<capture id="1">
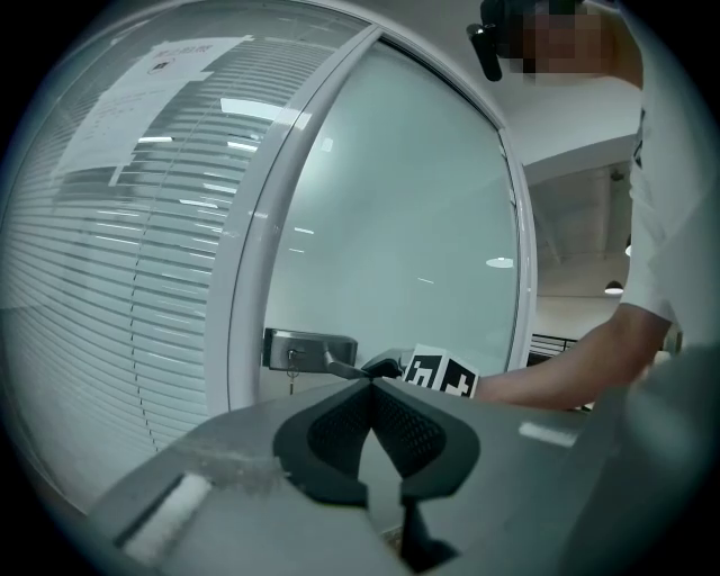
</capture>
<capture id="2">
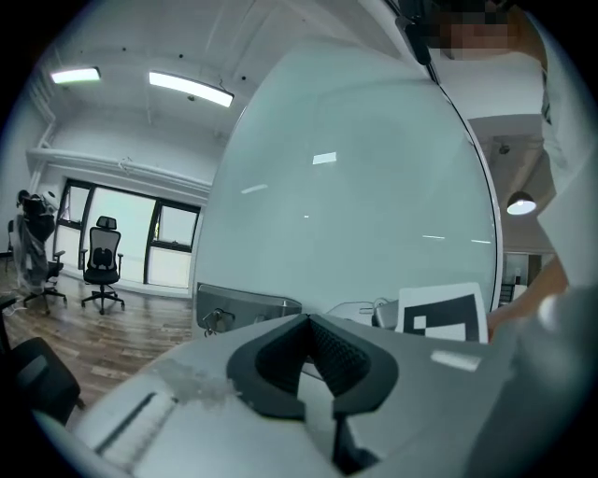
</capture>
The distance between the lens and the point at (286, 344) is 7.4 centimetres.
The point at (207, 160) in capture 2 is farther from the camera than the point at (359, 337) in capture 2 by 216.3 centimetres.
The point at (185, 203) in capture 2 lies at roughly 217.3 centimetres from the camera.
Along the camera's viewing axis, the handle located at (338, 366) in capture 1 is 25.5 centimetres out.
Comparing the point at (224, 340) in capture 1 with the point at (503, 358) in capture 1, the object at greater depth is the point at (503, 358) in capture 1.
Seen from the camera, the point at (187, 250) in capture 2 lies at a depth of 228.0 centimetres.
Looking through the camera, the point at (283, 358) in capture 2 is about 7.1 centimetres away.
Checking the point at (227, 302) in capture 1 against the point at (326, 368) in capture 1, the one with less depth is the point at (227, 302) in capture 1.
